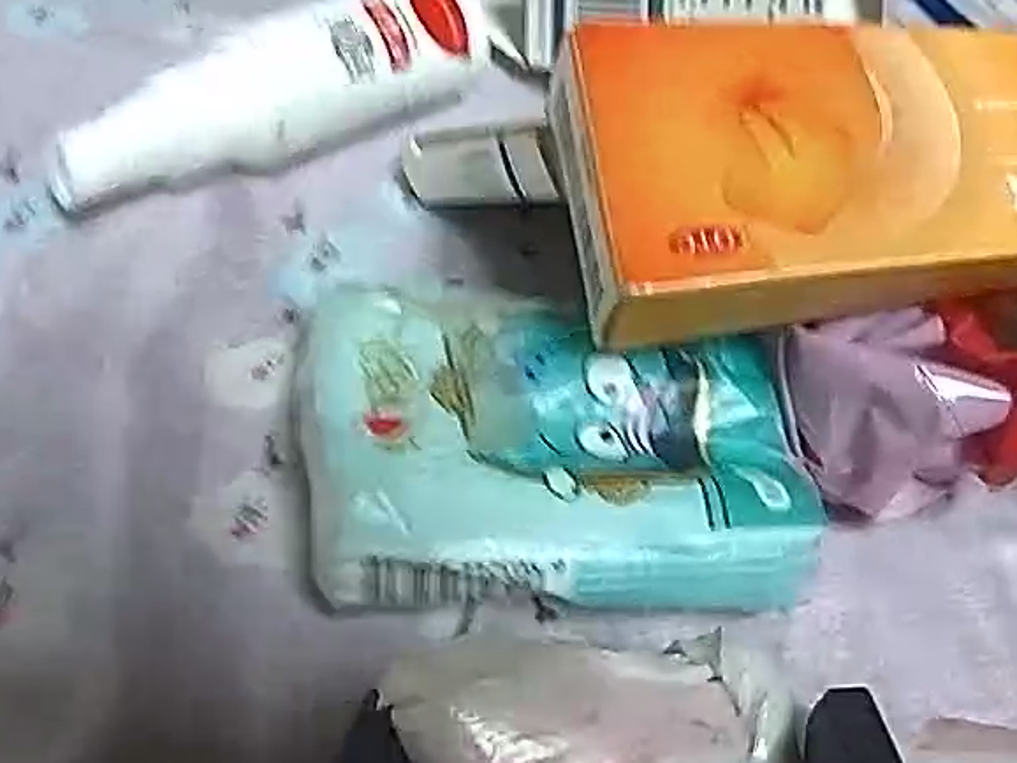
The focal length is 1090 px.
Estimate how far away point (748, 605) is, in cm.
16.0
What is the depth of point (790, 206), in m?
0.149
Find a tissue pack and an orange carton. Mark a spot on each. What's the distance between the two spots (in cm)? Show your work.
Tissue pack: at (660, 517), depth: about 15.2 cm
Orange carton: at (759, 176), depth: about 15.0 cm
Gap in the image plane: about 5.0 cm
Depth gap = 15.2 - 15.0 = 0.2 cm
Distance = sqrt(gap in the image plane^2 + depth gap^2) = sqrt(5.0^2 + 0.2^2) = 5.0 cm
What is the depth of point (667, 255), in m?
0.145
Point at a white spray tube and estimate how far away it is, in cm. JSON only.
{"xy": [298, 81], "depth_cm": 19.1}
